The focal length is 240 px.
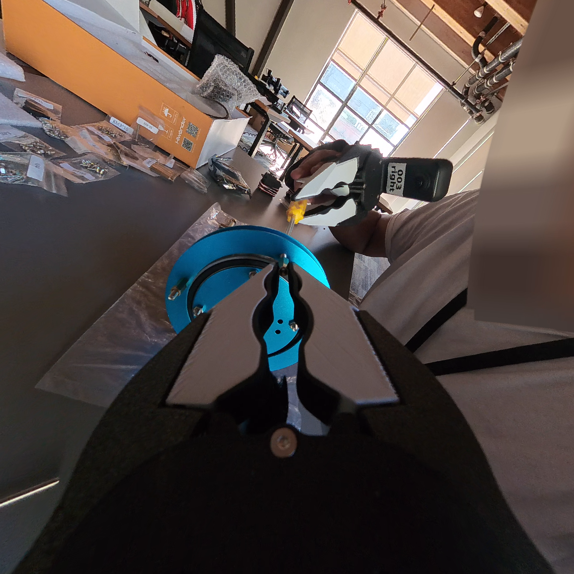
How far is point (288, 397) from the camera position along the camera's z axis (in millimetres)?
219

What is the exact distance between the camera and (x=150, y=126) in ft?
1.25

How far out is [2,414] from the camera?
4.67 inches

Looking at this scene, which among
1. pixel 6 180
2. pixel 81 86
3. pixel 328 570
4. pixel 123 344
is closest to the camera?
pixel 328 570

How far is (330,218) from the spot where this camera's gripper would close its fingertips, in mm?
155

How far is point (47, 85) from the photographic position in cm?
34.3

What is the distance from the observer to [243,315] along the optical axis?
93 millimetres

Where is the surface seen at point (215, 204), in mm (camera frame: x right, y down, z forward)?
(-113, -131, 382)

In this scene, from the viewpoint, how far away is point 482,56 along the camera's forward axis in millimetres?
3765

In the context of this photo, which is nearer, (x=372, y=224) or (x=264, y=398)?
(x=264, y=398)

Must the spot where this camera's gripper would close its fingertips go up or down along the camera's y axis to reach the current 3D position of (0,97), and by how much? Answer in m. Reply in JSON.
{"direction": "up", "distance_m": 0.192}

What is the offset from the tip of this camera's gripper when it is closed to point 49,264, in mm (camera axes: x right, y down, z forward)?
(-177, -2, 26)

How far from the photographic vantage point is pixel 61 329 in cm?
15.6

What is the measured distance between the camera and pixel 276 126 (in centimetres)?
356.5

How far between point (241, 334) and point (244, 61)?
241.3cm

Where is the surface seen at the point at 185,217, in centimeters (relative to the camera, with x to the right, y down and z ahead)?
(-13.3, -9.1, 31.6)

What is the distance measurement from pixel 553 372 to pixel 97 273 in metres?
0.39

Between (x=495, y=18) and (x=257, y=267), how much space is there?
582.1 centimetres

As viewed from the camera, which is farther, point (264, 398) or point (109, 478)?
point (264, 398)

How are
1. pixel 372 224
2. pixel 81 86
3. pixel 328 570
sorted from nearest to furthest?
pixel 328 570
pixel 81 86
pixel 372 224

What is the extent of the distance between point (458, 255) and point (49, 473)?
437mm

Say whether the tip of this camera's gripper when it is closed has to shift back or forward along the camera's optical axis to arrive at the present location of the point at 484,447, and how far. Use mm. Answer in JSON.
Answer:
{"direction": "forward", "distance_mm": 64}

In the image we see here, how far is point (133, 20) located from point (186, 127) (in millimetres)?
426

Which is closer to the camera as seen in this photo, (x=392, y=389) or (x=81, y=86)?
(x=392, y=389)

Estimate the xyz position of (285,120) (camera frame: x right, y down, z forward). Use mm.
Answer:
(-11, -1754, 2534)

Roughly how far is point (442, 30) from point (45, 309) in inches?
250.31

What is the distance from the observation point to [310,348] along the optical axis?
0.08m
